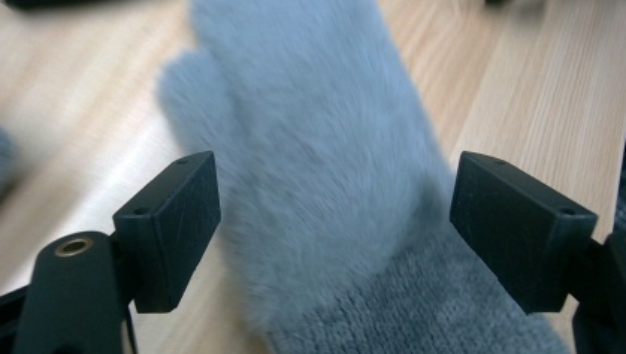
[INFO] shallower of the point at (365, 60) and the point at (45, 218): The point at (45, 218).
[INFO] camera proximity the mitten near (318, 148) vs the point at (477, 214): The point at (477, 214).
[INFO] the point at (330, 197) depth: 5 in.
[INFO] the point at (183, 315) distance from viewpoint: 4 in.
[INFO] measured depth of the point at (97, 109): 5 in.
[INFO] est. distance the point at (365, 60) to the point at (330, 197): 3 in.
